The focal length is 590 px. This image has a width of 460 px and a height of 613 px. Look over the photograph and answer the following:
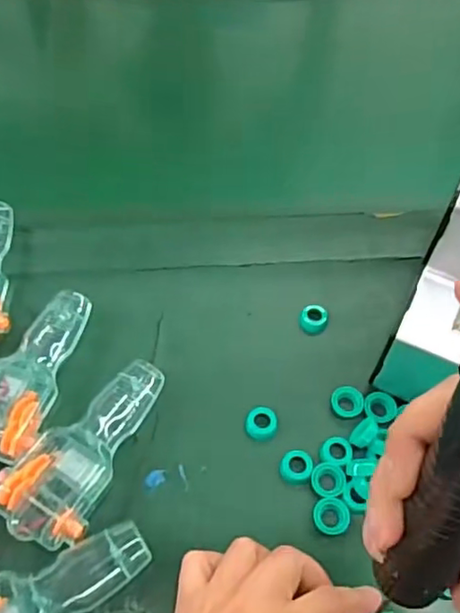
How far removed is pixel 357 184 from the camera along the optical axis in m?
1.439

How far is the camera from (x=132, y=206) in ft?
4.099

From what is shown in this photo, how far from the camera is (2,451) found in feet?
1.226

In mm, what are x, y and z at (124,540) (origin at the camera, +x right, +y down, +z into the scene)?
(-61, 136, 349)

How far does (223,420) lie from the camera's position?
0.411 m

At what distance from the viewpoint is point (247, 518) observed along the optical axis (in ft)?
1.219

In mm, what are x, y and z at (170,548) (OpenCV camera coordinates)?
(-35, 144, 358)

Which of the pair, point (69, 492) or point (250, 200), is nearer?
point (69, 492)

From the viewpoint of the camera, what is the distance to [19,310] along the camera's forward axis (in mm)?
448

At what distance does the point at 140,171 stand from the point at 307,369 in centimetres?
91.6

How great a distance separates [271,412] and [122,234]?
19.8cm

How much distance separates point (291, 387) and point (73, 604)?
0.191 meters

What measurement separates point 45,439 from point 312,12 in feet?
5.383

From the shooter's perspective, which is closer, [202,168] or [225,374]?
[225,374]

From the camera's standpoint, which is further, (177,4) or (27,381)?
(177,4)

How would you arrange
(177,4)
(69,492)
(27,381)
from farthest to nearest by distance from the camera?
(177,4)
(27,381)
(69,492)

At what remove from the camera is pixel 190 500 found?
1.234 feet

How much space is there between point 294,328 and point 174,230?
13.6 cm

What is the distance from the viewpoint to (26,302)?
1.477 feet

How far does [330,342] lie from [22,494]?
0.231 m

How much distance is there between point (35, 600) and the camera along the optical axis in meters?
0.324

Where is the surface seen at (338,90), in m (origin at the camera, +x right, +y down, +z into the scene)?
(0.359, -0.711, 1.940)

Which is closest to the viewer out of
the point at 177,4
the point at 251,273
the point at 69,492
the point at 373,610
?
the point at 373,610
